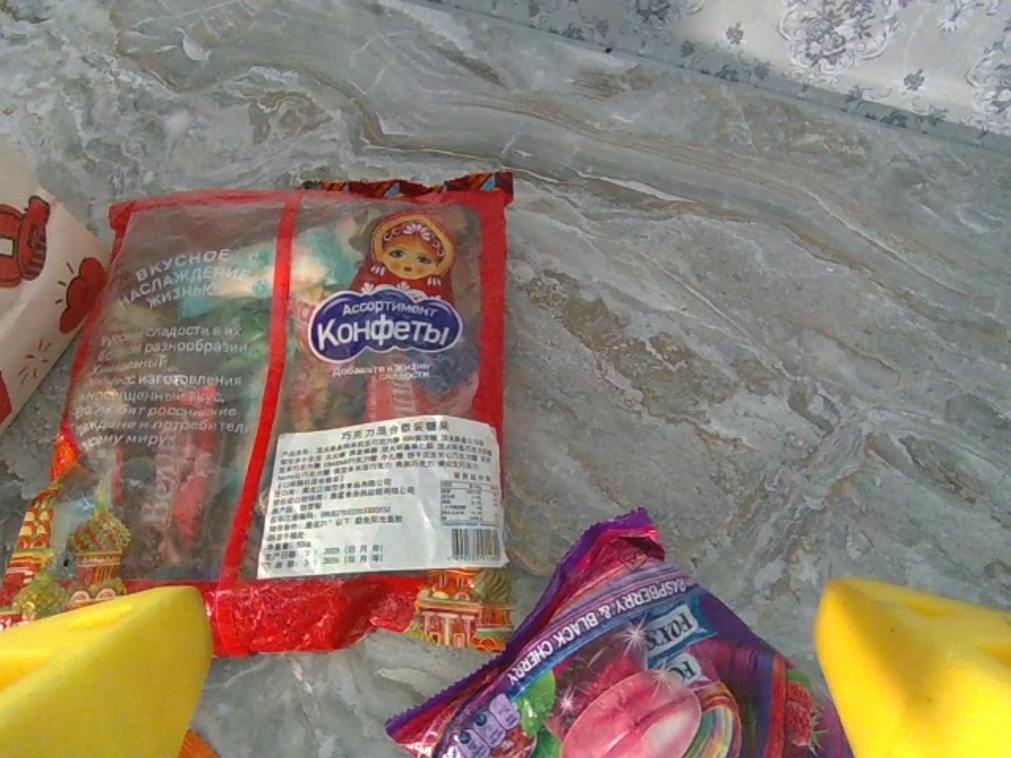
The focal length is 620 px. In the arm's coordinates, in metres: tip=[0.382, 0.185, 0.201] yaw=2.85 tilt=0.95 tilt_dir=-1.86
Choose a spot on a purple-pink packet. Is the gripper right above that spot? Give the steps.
Purple-pink packet: at (632, 687)
Where the gripper would land: (515, 674)
Offset right in the picture ≈ 0.040 m
Offset up in the picture ≈ -0.006 m
Picture right, in the arm's axes = (cos(yaw), sin(yaw)) = (cos(2.85), sin(2.85)) = (-0.958, 0.287)
Picture up, in the arm's axes = (-sin(yaw), cos(yaw)) = (-0.287, -0.958)
Move = offset right · picture right + offset up · picture up = 0.040 · (-0.958, 0.287) + (-0.006) · (-0.287, -0.958) = (-0.037, 0.017) m
Target = tip + move = (0.382, 0.185) + (-0.037, 0.017) = (0.345, 0.202) m
Length of the move = √((-0.037)² + 0.017²) = 0.041 m
Lined up (within 0.02 m)? 0.041 ≥ 0.02, so no
